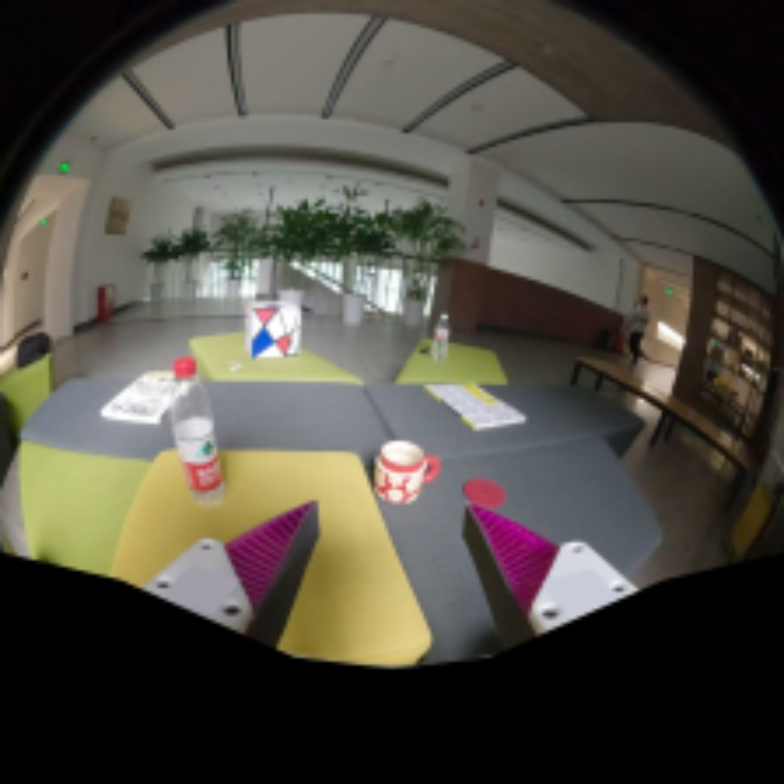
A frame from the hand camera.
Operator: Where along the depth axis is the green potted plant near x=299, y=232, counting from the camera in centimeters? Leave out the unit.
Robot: 331.4
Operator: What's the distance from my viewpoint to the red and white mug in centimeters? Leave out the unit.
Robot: 51.2
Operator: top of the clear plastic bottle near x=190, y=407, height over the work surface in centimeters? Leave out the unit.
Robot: 25.8
